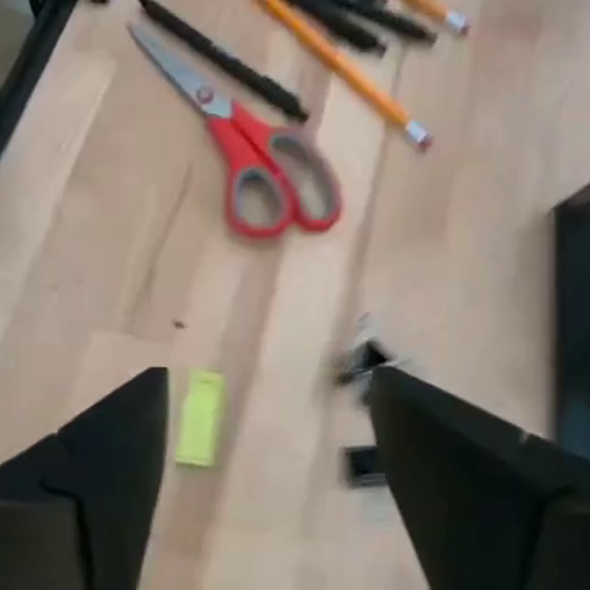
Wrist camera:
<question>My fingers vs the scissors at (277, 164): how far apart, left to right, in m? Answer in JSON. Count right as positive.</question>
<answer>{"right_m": 0.027}</answer>
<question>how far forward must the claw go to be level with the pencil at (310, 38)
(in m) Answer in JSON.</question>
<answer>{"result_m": 0.311}</answer>
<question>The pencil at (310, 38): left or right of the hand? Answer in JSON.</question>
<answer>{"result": "right"}</answer>
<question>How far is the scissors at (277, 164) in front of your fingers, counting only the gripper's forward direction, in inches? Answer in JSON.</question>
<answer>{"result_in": 9.4}</answer>
